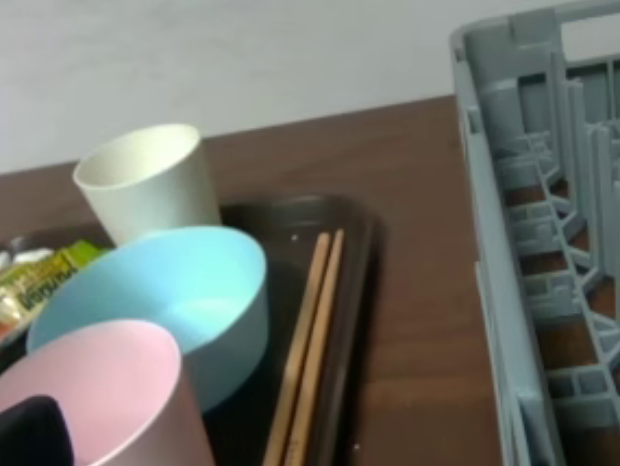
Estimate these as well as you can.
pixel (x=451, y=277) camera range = 388 millimetres
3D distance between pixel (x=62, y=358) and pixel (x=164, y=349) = 41 millimetres
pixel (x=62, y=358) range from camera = 281 millimetres
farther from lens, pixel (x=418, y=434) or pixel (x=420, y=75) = pixel (x=420, y=75)
